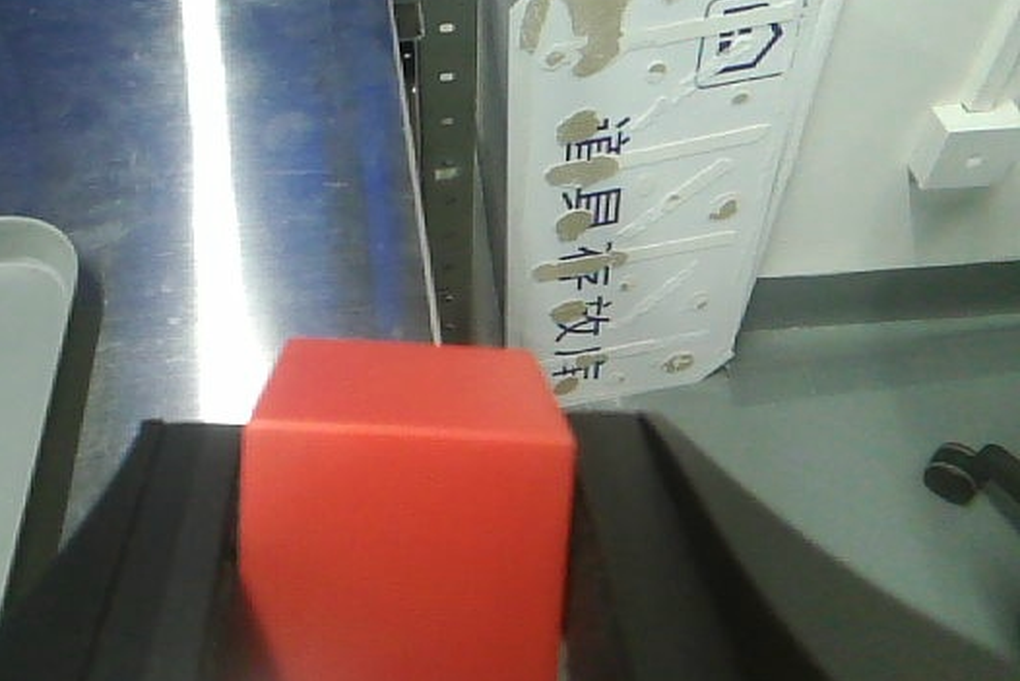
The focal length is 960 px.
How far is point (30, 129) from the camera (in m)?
0.435
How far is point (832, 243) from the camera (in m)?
1.172
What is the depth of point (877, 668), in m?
0.066
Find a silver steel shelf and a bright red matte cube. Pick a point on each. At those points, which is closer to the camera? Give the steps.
Silver steel shelf: pixel (446, 20), depth: about 75.0 cm
Bright red matte cube: pixel (408, 495), depth: about 9.6 cm
Depths: 9.6 < 75.0
Closer to the camera: bright red matte cube
